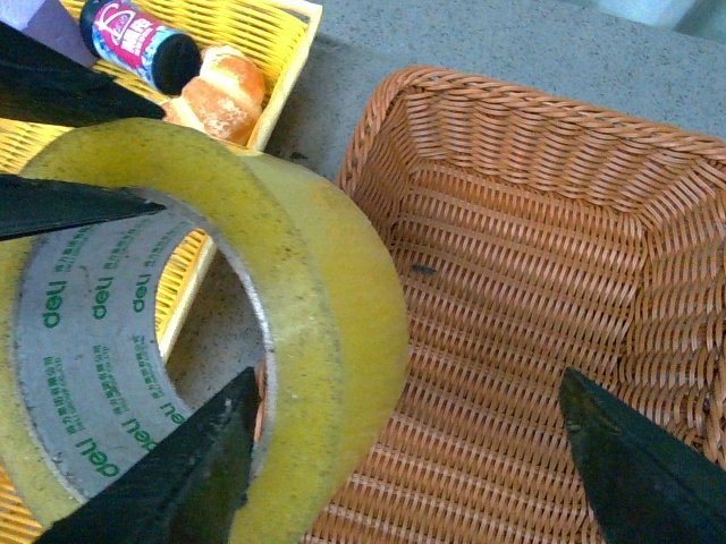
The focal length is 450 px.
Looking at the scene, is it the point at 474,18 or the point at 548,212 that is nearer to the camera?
the point at 548,212

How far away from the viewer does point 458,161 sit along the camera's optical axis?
0.324 m

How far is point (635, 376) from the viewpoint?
0.274 metres

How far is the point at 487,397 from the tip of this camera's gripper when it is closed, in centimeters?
20.5

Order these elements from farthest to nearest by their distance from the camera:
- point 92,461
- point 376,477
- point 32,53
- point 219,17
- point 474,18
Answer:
point 474,18 > point 219,17 > point 376,477 > point 92,461 > point 32,53

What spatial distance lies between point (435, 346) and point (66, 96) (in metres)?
0.245

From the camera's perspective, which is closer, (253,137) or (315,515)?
(315,515)

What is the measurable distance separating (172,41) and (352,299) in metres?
0.317

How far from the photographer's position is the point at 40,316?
0.395 feet

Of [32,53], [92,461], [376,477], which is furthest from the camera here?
[376,477]

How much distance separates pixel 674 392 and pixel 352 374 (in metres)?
0.243

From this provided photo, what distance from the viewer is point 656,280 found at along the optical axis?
29.0cm

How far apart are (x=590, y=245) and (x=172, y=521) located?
0.308 meters

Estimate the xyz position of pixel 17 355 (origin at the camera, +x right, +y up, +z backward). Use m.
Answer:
(-0.090, -0.020, -0.116)

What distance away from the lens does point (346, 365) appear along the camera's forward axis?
0.285 ft

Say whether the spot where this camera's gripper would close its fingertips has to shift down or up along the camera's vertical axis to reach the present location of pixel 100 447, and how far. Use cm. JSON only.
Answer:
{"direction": "down", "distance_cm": 2.4}

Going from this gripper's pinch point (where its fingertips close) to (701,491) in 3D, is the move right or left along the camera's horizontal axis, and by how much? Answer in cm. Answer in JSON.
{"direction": "right", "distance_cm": 4.1}

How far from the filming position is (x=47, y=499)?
0.112 meters

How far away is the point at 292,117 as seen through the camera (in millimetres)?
358

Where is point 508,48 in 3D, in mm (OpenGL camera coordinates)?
(119, 188, -367)

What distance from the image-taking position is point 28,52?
0.084 meters

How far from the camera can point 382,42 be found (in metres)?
0.373

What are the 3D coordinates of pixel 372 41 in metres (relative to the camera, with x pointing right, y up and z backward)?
(0.008, 0.197, -0.374)

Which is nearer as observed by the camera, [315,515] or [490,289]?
[315,515]

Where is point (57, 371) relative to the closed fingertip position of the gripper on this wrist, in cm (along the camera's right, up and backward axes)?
(-9.3, -0.3, -2.3)

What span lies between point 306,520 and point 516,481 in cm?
22.4

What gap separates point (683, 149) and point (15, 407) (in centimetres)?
33.3
